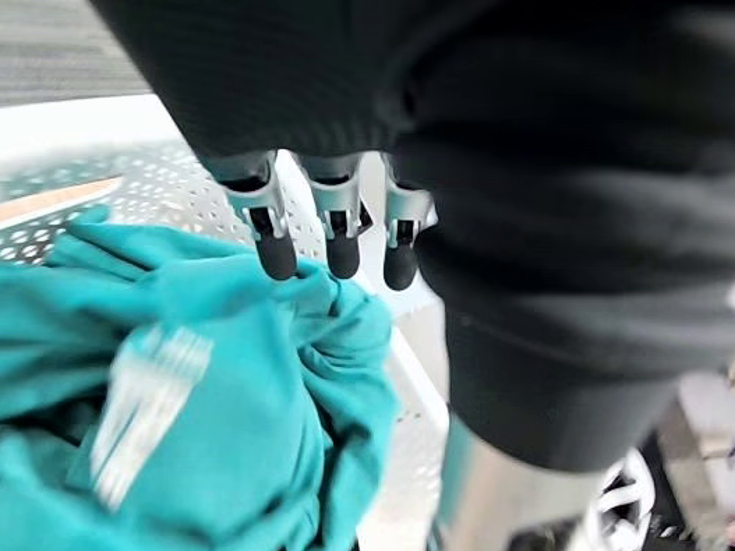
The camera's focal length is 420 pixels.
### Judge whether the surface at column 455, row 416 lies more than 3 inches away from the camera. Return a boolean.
True

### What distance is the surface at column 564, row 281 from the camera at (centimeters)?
Maybe 6.6 centimeters.

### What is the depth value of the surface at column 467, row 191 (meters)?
Approximately 0.065 meters.

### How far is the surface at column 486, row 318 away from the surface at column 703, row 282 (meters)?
It's about 0.032 meters.

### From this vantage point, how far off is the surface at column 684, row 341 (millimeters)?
Somewhere near 68 millimeters.

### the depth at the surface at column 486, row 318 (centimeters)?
Approximately 7.4 centimeters.

